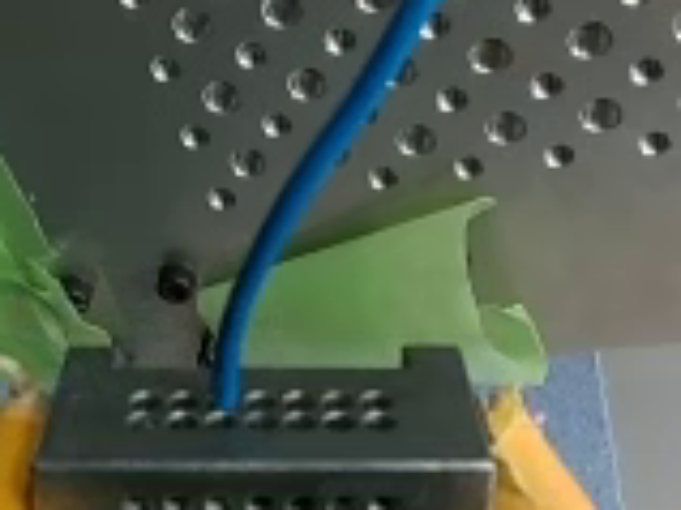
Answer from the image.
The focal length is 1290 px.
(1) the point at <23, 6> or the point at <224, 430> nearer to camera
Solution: the point at <224, 430>
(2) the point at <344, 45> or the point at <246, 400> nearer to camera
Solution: the point at <246, 400>
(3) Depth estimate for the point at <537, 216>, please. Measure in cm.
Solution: 31.0 cm
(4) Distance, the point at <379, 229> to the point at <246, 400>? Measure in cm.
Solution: 20.3 cm
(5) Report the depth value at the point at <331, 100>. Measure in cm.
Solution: 29.0 cm
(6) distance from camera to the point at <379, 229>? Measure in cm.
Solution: 31.8 cm
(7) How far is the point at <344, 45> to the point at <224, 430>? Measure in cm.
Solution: 18.0 cm
